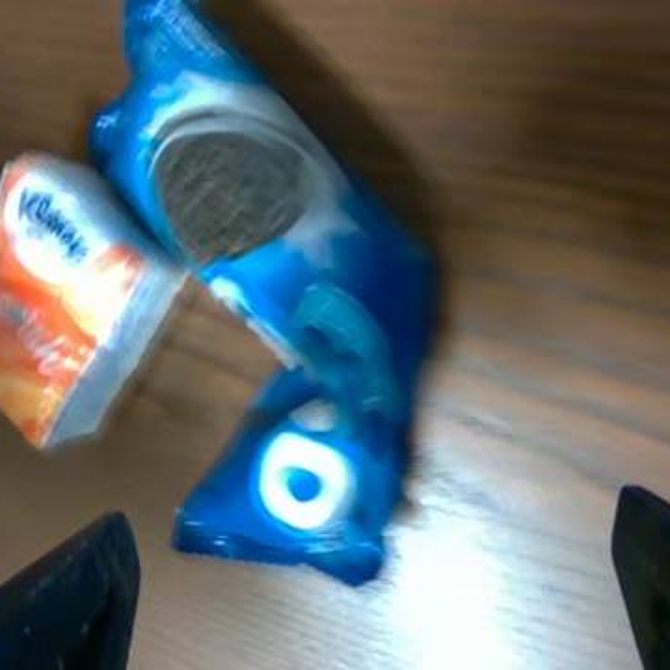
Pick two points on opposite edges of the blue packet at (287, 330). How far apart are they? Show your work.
Physical size ~ 14.0 cm
Edges: (228, 41), (338, 577)
Size in the image = sqrt((338 - 228)**2 + (577 - 41)**2) = 547 px
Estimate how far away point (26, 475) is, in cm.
22.4
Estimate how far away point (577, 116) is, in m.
0.147
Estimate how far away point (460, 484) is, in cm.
16.7
